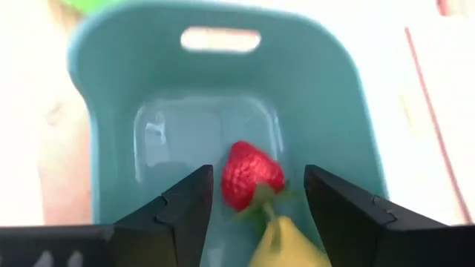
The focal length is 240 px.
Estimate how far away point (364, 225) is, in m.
0.065
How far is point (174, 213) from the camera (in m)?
0.064
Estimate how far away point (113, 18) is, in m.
0.072
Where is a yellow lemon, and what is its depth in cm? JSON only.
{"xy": [286, 242], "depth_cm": 9.7}
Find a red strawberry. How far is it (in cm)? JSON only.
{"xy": [251, 176], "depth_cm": 10.7}
